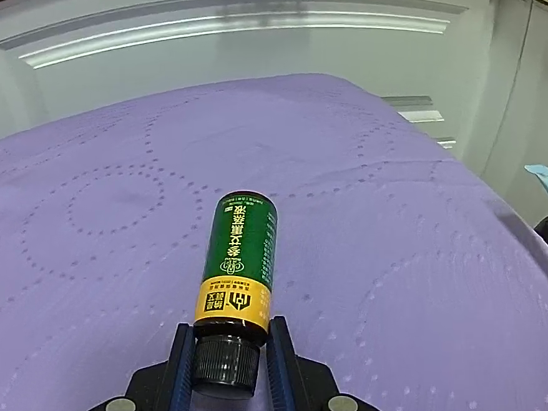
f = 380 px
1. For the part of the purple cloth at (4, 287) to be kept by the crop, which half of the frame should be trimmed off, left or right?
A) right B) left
A)
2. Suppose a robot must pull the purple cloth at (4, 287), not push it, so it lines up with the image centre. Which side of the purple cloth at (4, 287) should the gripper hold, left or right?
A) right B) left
A)
